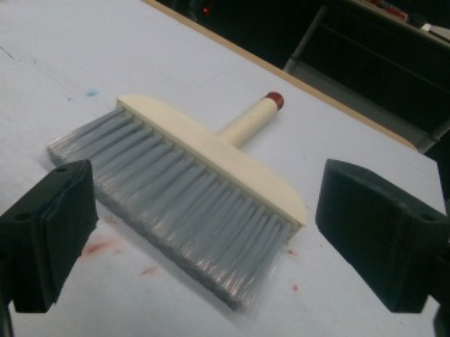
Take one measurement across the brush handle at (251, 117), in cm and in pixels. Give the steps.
Actual size ≈ 2.1 cm
Edges: (246, 111), (260, 128)
Apparent size = √((260 - 246)² + (128 - 111)²) = 22 px
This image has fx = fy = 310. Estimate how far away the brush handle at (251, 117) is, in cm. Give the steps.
Depth = focal length × actual size / apparent size = 310 × 2.1 / 22 = 29.6 cm
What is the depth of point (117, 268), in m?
0.16
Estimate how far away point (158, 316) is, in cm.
14.6
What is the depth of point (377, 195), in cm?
7.7
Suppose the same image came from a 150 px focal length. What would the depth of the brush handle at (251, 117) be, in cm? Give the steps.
Depth = focal length × actual size / apparent size = 150 × 2.1 / 22 = 14.3 cm
